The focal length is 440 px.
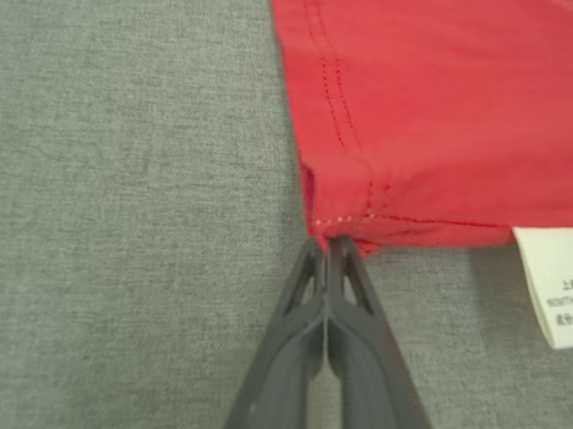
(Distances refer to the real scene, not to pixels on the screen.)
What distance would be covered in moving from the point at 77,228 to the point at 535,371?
0.128 metres

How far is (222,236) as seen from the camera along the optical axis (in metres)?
0.118

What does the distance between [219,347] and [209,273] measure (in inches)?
0.74

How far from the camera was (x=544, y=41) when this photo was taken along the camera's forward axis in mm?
164

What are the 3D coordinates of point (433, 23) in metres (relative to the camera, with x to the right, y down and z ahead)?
(0.055, -0.072, 0.157)

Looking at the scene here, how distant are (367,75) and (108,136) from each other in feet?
0.264

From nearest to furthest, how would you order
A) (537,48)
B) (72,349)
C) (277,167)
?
(72,349) < (277,167) < (537,48)

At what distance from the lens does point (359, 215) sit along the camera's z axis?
0.106m

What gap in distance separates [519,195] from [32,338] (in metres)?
0.130

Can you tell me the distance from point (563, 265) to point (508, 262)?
21 mm

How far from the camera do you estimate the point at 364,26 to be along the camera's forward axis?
0.150m

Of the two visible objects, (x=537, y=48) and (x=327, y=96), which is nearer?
(x=327, y=96)

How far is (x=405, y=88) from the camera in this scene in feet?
0.452

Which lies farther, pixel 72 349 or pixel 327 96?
pixel 327 96

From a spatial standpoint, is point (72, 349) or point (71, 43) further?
point (71, 43)

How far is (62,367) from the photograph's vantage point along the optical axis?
4.01 inches

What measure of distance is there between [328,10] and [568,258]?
0.112 m

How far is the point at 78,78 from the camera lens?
13.1 centimetres

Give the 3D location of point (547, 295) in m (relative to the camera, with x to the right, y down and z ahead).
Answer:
(0.064, 0.020, 0.102)

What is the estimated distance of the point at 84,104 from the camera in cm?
12.8

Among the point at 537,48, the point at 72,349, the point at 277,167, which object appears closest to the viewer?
the point at 72,349

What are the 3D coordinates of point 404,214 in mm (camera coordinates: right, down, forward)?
(30, 0, 110)

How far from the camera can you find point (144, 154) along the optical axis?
124 millimetres
